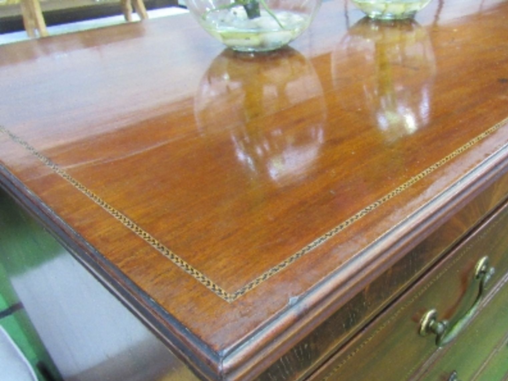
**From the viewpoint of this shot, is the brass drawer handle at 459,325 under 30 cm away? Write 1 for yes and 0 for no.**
0

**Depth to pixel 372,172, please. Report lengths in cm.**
In this image, the depth of pixel 372,172 is roughly 61.2 cm.

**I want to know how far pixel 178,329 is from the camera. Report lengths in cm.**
The photo places pixel 178,329 at a depth of 49.0 cm.

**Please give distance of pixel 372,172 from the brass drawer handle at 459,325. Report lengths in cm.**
The estimated distance from the brass drawer handle at 459,325 to pixel 372,172 is 19.0 cm.

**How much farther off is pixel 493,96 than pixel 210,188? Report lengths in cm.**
Subtracting the depth of pixel 210,188 from that of pixel 493,96 gives 13.5 cm.

